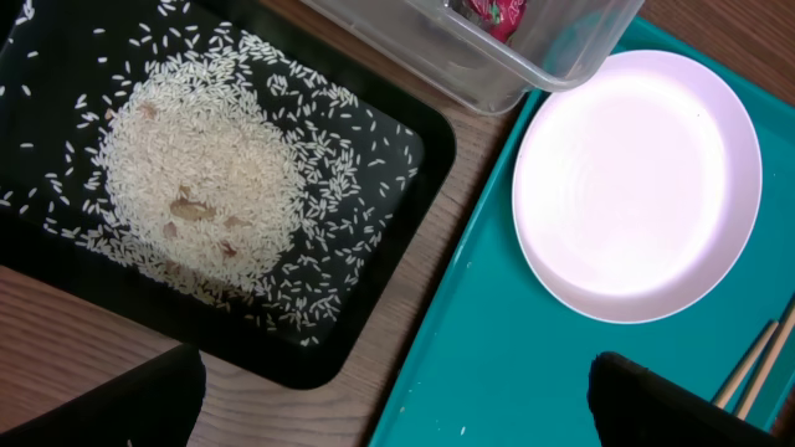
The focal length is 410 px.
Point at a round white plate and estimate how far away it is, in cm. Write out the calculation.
Pixel: (640, 186)
Opposite edges: (528, 261), (748, 116)
Size in pixels = √((748 - 528)² + (261 - 116)²) = 263 px
Physical size ≈ 18.7 cm
Distance = focal length × physical size / size in pixels = 410 × 18.7 / 263 = 29.2 cm
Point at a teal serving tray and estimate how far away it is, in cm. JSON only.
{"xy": [497, 361], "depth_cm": 29.9}
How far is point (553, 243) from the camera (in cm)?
28.7
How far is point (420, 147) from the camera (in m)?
0.272
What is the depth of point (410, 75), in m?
0.267
